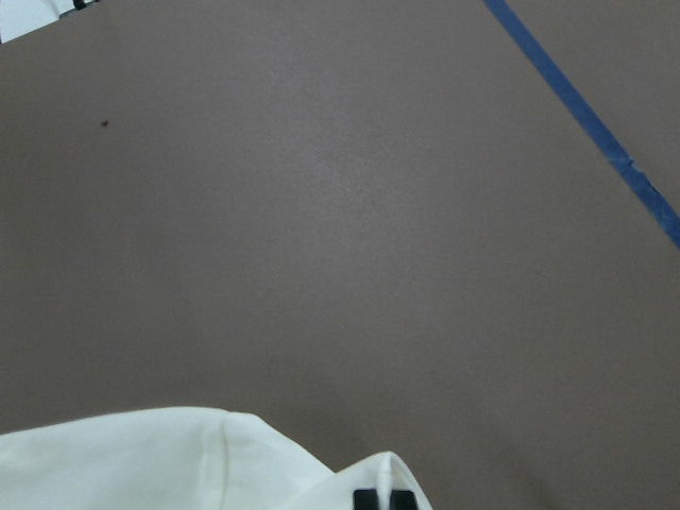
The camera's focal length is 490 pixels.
Question: Does the surface at (233, 66) appear closer to the camera than the surface at (51, 276) in this picture? Yes or no?
Answer: No.

Question: The surface at (485, 182) — depth? Roughly is fine.
Answer: The surface at (485, 182) is at a depth of 0.24 m.

Question: Camera distance of the surface at (112, 435)? Roughly is fine.
Answer: The picture puts the surface at (112, 435) at a depth of 0.21 m.

Question: I want to know how far the surface at (245, 33) is from the camera. Roughly is fine.
Answer: Relative to the camera, the surface at (245, 33) sits at a depth of 0.27 m.

Question: Give me the range from the camera to the surface at (307, 334). Roughly is fine.
Answer: The camera depth at the surface at (307, 334) is 0.22 m.

Question: distance from camera to the surface at (364, 132)? Roughly is fine.
Answer: Looking through the camera, the surface at (364, 132) is about 0.25 m away.

Question: Determine the distance from the surface at (112, 435) to the surface at (51, 276). Roughly is fine.
Answer: As the crow flies, the surface at (112, 435) to the surface at (51, 276) is 0.08 m.

